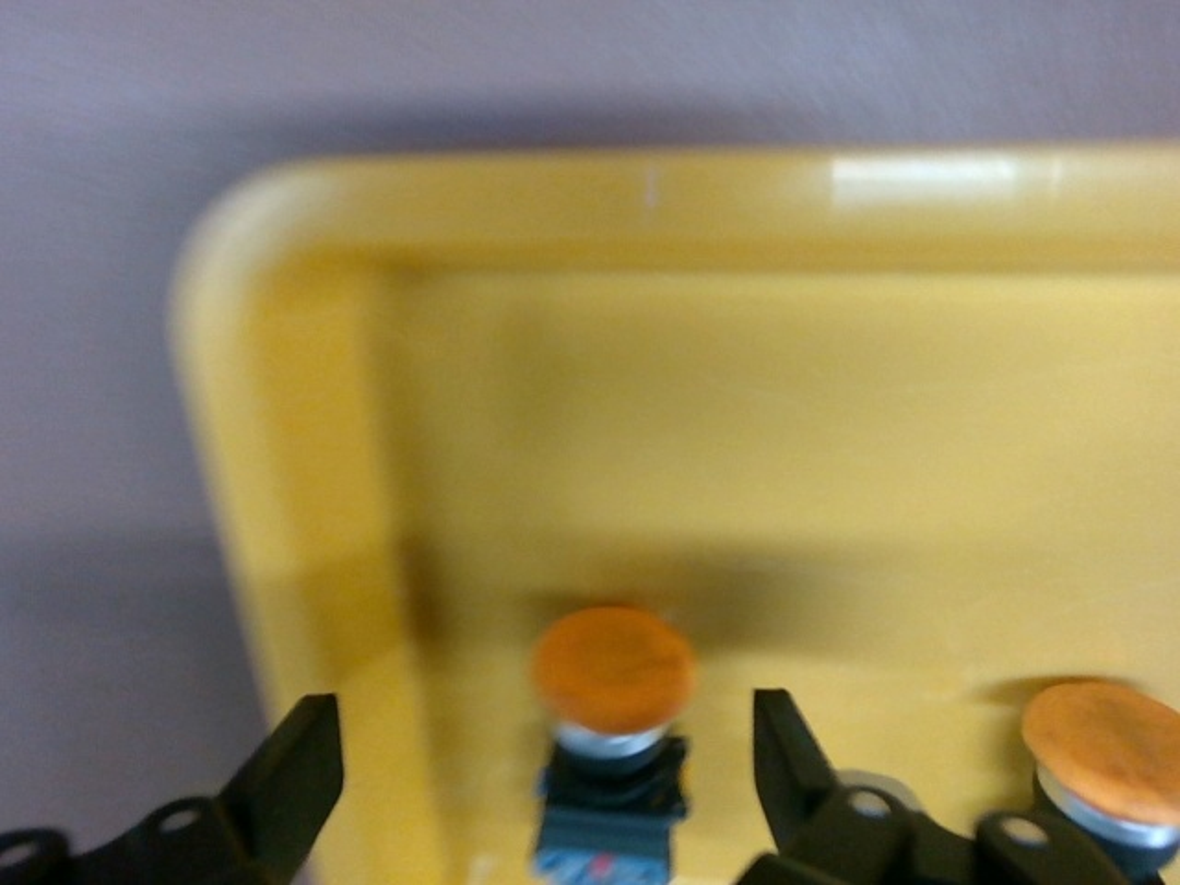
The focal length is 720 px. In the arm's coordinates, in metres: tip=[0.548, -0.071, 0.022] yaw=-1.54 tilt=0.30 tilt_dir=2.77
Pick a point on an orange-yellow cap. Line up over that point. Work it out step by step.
Orange-yellow cap: pixel (613, 668)
Going straight down, the gripper lands at: (547, 705)
Offset right in the image ~ 0.014 m
Offset up in the image ~ 0.006 m
Image right, in the arm's axes = (cos(yaw), sin(yaw)) = (cos(-1.54), sin(-1.54)) = (0.031, -1.000)
Image up, in the arm's axes = (-sin(yaw), cos(yaw)) = (1.000, 0.031)
Move = offset right * image right + offset up * image up = 0.014 * (0.031, -1.000) + 0.006 * (1.000, 0.031) = (0.006, -0.014) m
New position = tip + move = (0.548, -0.071) + (0.006, -0.014) = (0.554, -0.085) m
Length of the move = sqrt(0.006**2 + (-0.014)**2) = 0.015 m
Lined up already (within 0.02 m)? 0.015 < 0.02, so yes
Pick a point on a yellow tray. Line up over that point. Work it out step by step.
Yellow tray: pixel (837, 410)
Going straight down, the gripper lands at: (547, 705)
Offset right in the image ~ 0.062 m
Offset up in the image ~ 0.064 m
Image right, in the arm's axes = (cos(yaw), sin(yaw)) = (cos(-1.54), sin(-1.54)) = (0.031, -1.000)
Image up, in the arm's axes = (-sin(yaw), cos(yaw)) = (1.000, 0.031)
Move = offset right * image right + offset up * image up = 0.062 * (0.031, -1.000) + 0.064 * (1.000, 0.031) = (0.066, -0.060) m
New position = tip + move = (0.548, -0.071) + (0.066, -0.060) = (0.614, -0.131) m
Length of the move = sqrt(0.066**2 + (-0.060)**2) = 0.089 m
Lined up already (within 0.02 m)? 0.089 >= 0.02, so no
